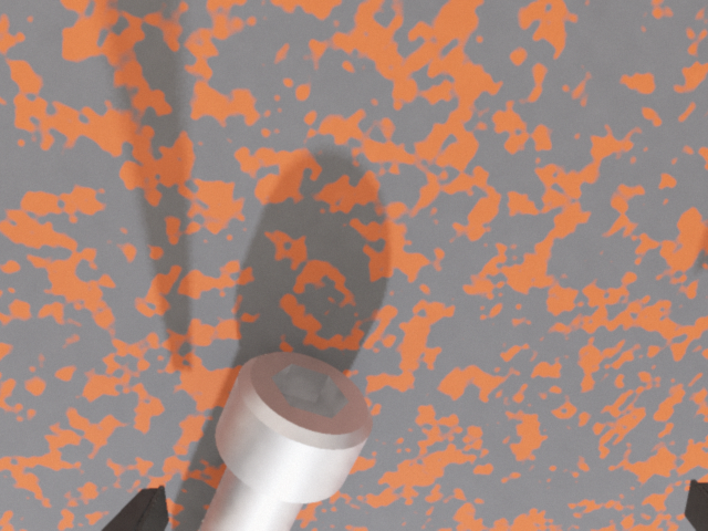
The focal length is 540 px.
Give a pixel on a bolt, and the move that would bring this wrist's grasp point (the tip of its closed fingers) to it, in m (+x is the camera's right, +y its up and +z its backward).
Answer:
(284, 441), offset (-0.023, 0.015, 0.014)

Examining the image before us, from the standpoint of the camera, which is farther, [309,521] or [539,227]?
[309,521]

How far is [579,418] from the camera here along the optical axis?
0.12 meters

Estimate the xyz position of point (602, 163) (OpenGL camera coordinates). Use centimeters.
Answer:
(4.4, 1.8, -9.5)

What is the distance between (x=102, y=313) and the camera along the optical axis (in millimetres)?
98

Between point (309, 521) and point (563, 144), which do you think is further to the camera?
point (309, 521)

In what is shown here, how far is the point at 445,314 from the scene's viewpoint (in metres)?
0.10

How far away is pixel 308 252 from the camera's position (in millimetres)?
97

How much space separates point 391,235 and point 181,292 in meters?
0.04

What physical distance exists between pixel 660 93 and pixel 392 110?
0.152 ft

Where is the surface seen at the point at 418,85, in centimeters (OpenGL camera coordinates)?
(1.1, 2.9, -8.8)

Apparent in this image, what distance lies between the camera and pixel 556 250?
0.10 m

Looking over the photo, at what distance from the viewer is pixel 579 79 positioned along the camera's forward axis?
0.294ft

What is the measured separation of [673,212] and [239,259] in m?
0.08

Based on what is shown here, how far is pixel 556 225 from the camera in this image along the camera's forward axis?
0.10 metres

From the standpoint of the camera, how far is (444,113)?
0.09 m

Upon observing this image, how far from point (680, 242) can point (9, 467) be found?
0.453ft
